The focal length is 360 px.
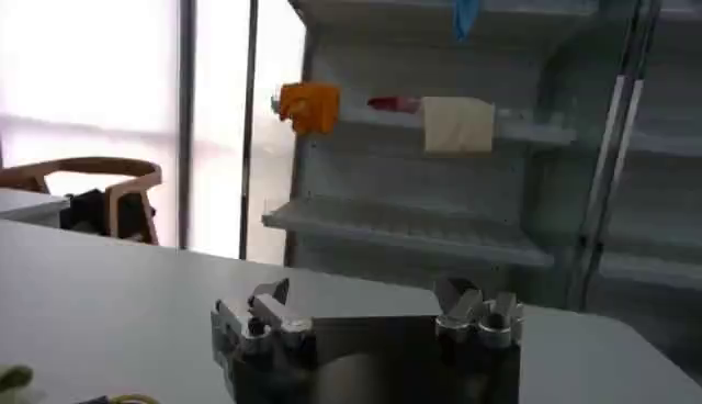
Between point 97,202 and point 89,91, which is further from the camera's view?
point 89,91

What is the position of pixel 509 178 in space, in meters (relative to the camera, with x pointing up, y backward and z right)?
(0.118, -1.391, 0.592)

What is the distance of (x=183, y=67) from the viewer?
179.1 cm

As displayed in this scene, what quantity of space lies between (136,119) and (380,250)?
4.892 feet

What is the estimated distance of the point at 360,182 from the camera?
149.5 cm

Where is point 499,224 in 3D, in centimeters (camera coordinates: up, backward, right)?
(-5.8, -139.1, 55.4)

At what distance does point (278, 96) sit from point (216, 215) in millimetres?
955

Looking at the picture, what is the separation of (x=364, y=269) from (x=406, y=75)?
80.1 centimetres

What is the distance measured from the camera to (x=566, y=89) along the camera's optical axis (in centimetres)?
118.1

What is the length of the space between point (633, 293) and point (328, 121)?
1.259 metres

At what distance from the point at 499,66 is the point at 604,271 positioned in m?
0.801

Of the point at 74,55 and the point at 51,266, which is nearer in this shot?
the point at 51,266

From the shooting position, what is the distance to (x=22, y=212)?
31.60 inches

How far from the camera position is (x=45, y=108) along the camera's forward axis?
6.614ft

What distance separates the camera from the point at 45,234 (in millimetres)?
660

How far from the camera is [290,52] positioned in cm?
164.7

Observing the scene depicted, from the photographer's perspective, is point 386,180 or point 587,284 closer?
point 587,284

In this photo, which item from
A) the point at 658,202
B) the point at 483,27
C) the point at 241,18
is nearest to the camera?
the point at 483,27

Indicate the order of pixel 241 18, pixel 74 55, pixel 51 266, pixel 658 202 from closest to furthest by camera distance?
pixel 51 266
pixel 658 202
pixel 241 18
pixel 74 55

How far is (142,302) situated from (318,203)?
3.188 feet

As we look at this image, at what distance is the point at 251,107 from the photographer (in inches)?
41.15

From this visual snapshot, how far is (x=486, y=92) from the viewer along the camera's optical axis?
1381 mm

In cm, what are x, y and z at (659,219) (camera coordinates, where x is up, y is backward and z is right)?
(-3.5, -130.6, 110.7)
